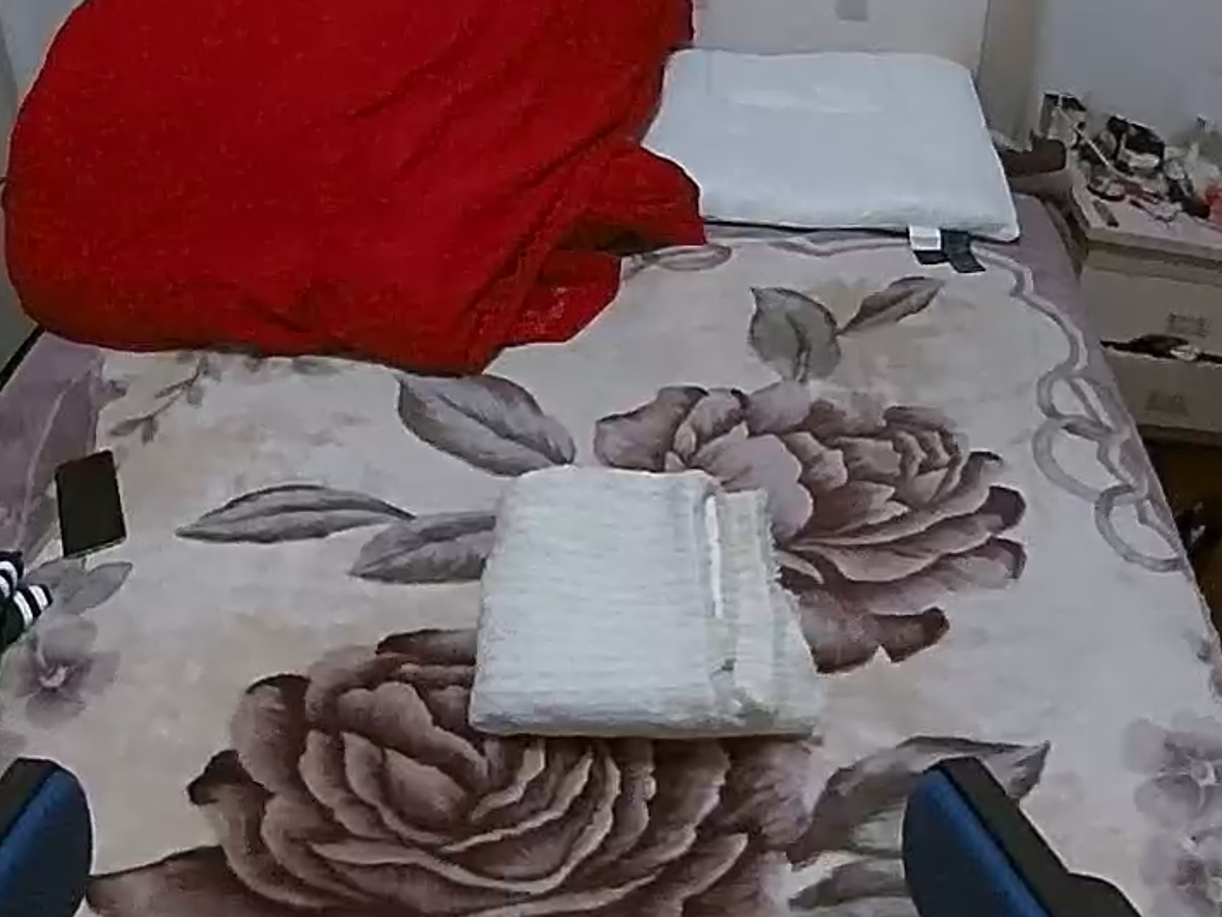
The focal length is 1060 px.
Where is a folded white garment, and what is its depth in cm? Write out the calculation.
Position in the image: (644, 605)
Endpoints: (479, 597), (794, 606)
Apparent size = √((794 − 479)² + (606 − 597)²) = 315 px
True size ≈ 25.8 cm
Depth = focal length × true size ÷ apparent size = 1060 × 25.8 ÷ 315 = 86.8 cm
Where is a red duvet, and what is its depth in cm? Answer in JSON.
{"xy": [340, 124], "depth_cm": 122.4}
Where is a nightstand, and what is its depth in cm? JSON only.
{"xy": [1190, 313], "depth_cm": 147.4}
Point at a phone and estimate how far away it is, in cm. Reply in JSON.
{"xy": [91, 502], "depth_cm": 107.1}
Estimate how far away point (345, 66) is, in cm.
124.4
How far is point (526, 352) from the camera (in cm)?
121.7
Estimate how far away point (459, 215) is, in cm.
119.4
